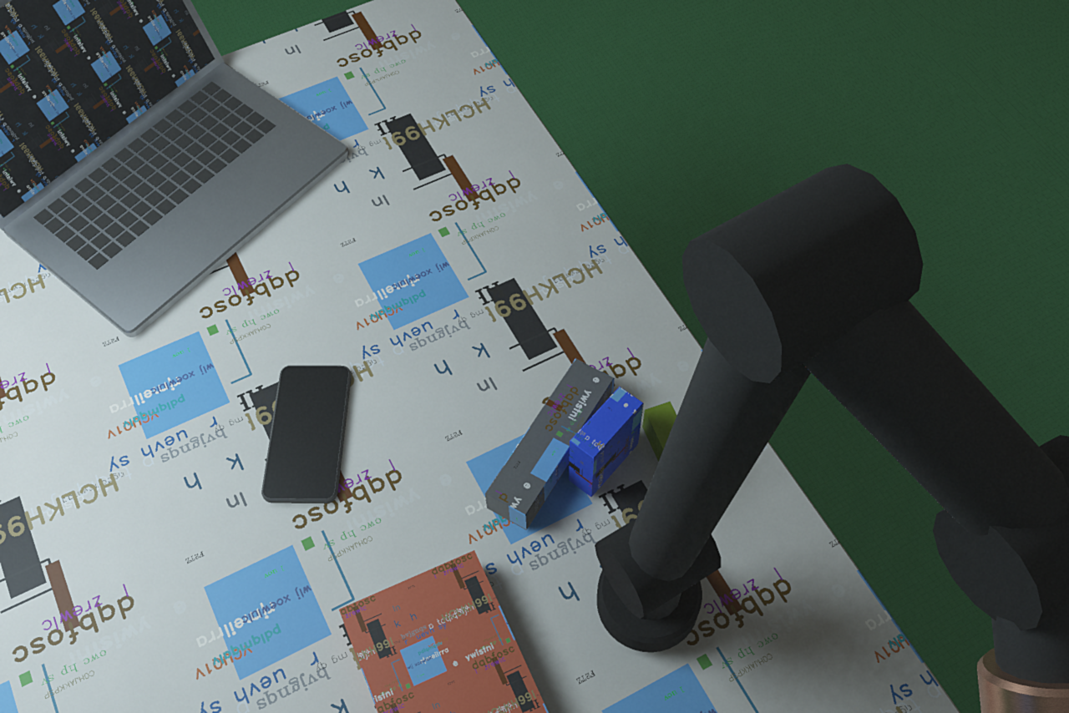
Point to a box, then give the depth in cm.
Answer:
(605, 441), 100.2 cm

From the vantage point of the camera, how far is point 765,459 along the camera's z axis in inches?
42.72

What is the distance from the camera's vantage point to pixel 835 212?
46.9 centimetres

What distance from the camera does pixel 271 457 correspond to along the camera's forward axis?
1.087 meters

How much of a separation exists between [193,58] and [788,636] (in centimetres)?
93.2

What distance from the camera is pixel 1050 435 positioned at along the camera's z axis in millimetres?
2046

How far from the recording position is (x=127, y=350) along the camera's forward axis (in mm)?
1162

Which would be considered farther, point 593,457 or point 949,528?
point 593,457

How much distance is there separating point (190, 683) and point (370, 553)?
191 mm

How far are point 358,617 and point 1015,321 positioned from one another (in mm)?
1640

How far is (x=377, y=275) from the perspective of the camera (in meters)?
1.204

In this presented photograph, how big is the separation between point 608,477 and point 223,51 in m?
1.890

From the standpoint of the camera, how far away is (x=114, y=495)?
42.44 inches

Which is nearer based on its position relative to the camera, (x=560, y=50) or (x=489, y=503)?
(x=489, y=503)

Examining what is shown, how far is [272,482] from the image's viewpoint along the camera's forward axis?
1.073 m

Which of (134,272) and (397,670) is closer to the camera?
(397,670)

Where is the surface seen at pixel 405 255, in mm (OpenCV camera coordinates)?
(-140, -110, 1217)

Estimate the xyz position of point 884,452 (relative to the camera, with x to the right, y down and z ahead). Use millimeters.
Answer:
(637, 175, 2034)
